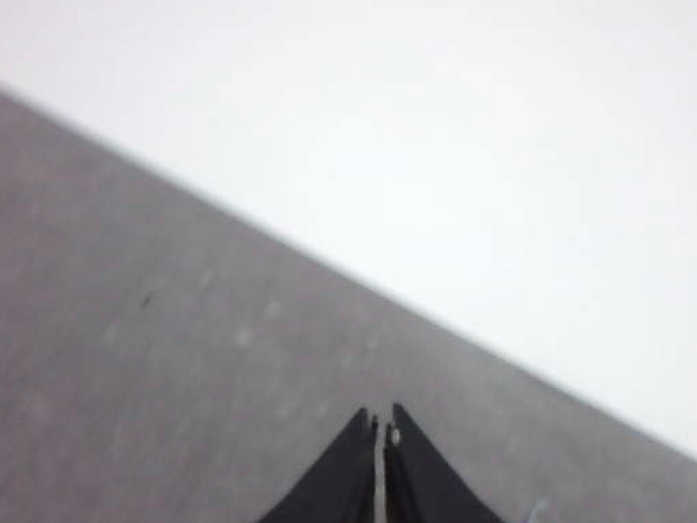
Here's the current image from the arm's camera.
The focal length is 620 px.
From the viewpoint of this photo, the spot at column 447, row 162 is 72.0 centimeters away.
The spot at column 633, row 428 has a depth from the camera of 84.4 centimeters.
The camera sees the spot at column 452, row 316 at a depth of 79.1 centimeters.
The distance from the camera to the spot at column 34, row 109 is 69.7 centimeters.
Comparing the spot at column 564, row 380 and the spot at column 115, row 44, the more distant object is the spot at column 564, row 380.
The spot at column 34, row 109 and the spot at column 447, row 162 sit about 45.8 centimeters from each other.
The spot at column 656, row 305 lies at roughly 78.2 centimeters from the camera.
